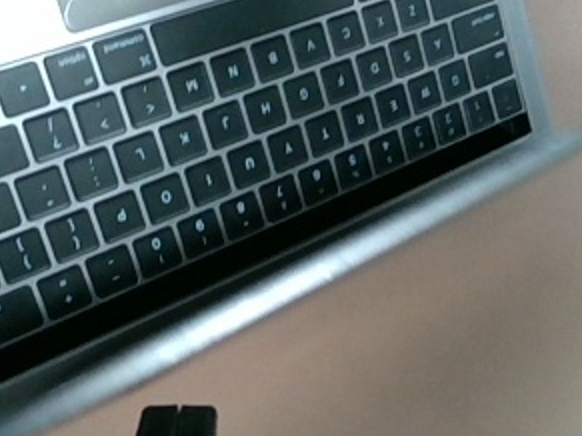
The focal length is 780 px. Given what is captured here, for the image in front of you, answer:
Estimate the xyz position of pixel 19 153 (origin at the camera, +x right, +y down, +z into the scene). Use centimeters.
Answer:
(-9.6, -2.3, 26.6)

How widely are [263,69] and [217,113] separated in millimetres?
27

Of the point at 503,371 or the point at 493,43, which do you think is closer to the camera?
the point at 493,43

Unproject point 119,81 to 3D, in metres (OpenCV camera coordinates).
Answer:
(-0.064, -0.051, 0.281)

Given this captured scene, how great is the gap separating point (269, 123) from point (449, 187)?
0.331 feet

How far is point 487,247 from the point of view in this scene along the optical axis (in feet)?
1.281

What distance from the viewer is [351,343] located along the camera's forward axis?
35.3 centimetres

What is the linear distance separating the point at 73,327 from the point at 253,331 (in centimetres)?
7.7

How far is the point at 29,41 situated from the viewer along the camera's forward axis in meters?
0.263

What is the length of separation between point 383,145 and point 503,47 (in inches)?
3.33

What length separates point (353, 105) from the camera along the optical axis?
337 millimetres

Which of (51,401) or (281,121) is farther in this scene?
(281,121)

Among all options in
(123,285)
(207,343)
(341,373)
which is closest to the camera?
(123,285)

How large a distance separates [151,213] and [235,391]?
0.278 ft

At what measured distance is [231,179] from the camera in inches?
12.27

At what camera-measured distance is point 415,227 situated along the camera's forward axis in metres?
0.362

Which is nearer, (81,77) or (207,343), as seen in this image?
(81,77)

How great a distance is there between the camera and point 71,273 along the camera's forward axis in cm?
28.1

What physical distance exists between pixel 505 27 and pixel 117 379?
0.798 ft

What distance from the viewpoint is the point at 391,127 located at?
0.348 metres

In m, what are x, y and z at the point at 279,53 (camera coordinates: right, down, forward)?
(-0.005, -0.068, 0.315)

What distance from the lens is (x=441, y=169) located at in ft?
1.199

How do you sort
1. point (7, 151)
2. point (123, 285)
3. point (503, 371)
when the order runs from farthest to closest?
point (503, 371), point (123, 285), point (7, 151)
